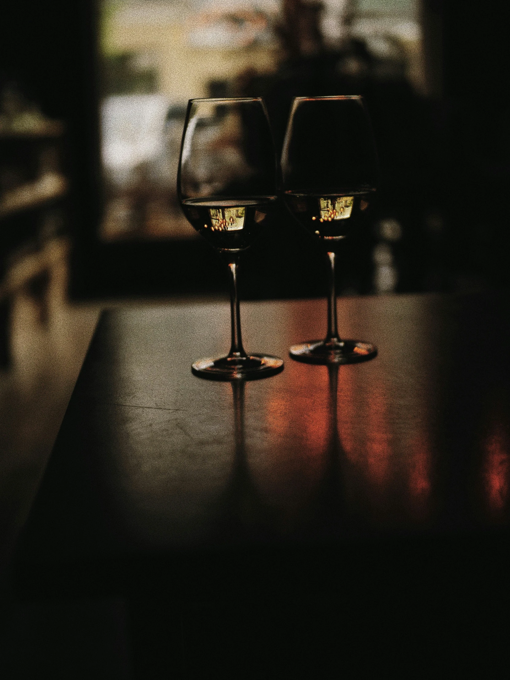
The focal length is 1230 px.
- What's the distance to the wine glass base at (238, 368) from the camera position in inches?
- Around 37.7 inches.
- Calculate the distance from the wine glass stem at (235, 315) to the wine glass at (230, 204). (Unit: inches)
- Around 3.7 inches.
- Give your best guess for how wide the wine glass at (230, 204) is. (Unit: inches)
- Around 2.8 inches.
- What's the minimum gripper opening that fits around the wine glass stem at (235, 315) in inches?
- Around 0.3 inches.
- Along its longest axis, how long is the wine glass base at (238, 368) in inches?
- Around 2.8 inches.
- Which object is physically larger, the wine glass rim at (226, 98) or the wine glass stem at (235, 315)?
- The wine glass stem.
